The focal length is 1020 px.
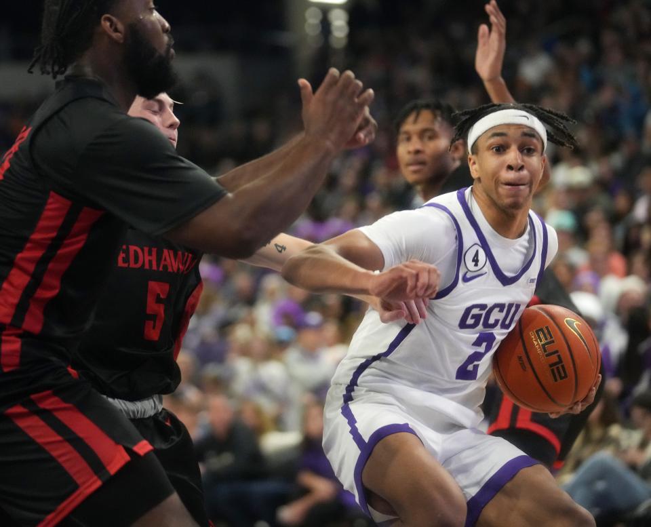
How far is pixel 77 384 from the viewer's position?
3033 millimetres

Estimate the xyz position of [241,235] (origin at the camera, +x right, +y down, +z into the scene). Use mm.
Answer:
(-224, -76, 2744)

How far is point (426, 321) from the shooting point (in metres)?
4.26

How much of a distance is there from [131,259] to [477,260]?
142 cm

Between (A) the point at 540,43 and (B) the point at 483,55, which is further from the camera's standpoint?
(A) the point at 540,43

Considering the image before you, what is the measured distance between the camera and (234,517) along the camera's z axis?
8734 millimetres

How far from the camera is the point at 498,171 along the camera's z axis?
4.38 metres

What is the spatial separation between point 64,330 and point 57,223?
34 cm

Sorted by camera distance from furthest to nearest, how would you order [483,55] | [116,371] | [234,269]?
[234,269] > [483,55] > [116,371]

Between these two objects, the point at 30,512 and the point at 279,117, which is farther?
the point at 279,117

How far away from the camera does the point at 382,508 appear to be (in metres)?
4.19

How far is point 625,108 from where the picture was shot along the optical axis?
38.8ft

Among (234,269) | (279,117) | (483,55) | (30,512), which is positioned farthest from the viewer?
(279,117)

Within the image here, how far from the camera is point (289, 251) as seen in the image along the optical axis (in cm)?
443

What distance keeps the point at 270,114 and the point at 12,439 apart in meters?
15.8

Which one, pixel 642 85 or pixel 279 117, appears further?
pixel 279 117

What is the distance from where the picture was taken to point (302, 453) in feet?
28.0

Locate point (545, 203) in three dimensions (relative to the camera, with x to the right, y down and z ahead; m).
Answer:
(2.33, -0.63, 10.85)

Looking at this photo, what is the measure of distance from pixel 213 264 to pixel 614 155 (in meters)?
6.30

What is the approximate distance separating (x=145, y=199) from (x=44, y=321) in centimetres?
51

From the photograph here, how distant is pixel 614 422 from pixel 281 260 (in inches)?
154

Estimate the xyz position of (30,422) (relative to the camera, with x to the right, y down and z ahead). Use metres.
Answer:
(-0.84, 0.45, 2.91)

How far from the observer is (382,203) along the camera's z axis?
12805 mm
